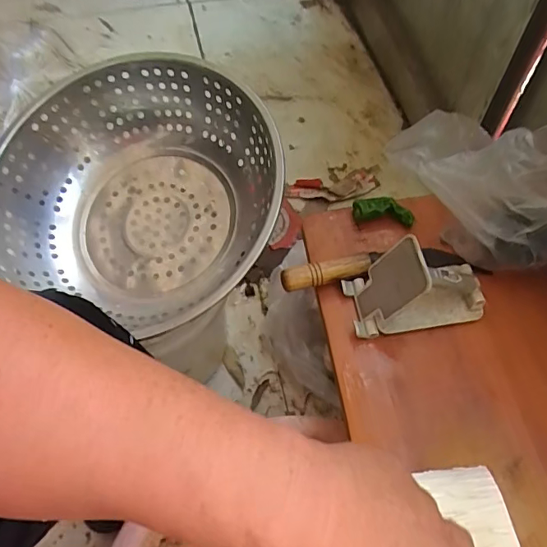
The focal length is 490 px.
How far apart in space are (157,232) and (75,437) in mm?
450

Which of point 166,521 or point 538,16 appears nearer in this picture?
point 166,521

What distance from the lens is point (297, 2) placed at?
132.9cm

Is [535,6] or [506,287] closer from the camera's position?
[506,287]

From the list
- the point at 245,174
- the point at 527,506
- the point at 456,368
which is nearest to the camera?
the point at 527,506

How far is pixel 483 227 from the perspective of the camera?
0.474 meters

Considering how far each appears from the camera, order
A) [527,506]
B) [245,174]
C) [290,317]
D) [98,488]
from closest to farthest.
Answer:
[98,488]
[527,506]
[245,174]
[290,317]

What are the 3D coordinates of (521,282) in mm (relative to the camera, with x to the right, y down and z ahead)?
(254, 10, 505)

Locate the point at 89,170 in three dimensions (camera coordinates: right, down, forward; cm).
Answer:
(-23.9, -13.4, 63.9)

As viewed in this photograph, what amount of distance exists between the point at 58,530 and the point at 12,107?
608mm

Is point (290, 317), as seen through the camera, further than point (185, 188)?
Yes

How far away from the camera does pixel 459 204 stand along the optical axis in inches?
18.42

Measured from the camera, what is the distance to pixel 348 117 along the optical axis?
3.634ft

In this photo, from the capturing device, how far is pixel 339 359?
1.642ft

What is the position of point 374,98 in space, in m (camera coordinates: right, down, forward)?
(0.229, -0.394, 1.113)

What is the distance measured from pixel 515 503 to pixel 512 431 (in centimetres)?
6.1

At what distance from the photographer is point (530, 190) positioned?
0.435m

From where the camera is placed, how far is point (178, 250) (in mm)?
598

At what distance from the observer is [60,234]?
61.3 centimetres

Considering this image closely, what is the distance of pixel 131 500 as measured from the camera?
0.601 feet

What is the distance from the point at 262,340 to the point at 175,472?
0.599m

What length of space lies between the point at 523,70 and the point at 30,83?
2.434 ft

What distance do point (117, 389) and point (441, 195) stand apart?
37.2cm
